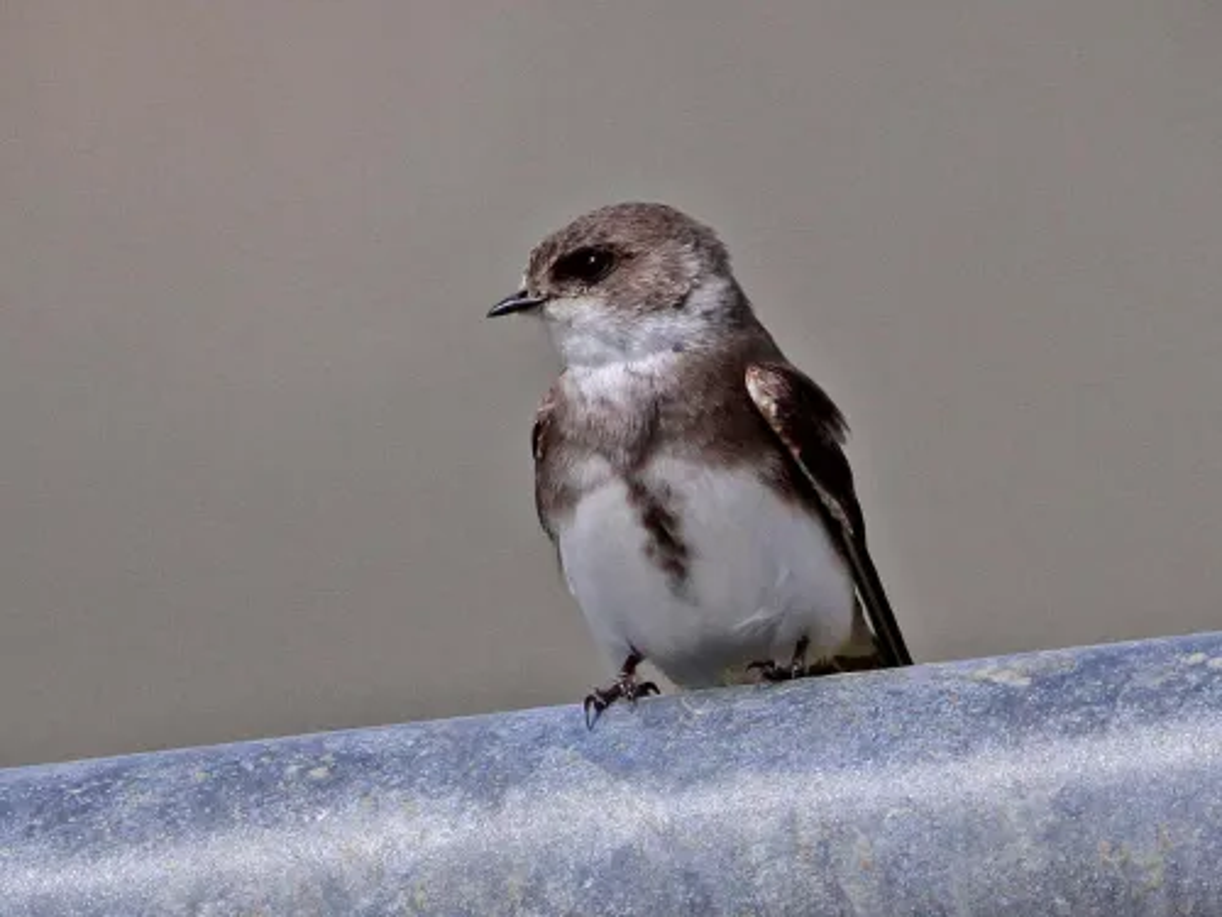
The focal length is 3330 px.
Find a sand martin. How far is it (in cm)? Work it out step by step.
Position in the image: (690, 468)
Opposite edges: (587, 213), (783, 678)
Span in pixels = √((783 - 587)² + (678 - 213)²) = 505 px
Actual span ≈ 8.8 cm
Depth = focal length · actual span / span in pixels = 3330 · 8.8 / 505 = 58.0 cm
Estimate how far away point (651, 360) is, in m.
0.584
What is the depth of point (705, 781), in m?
0.397
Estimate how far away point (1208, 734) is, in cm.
38.1
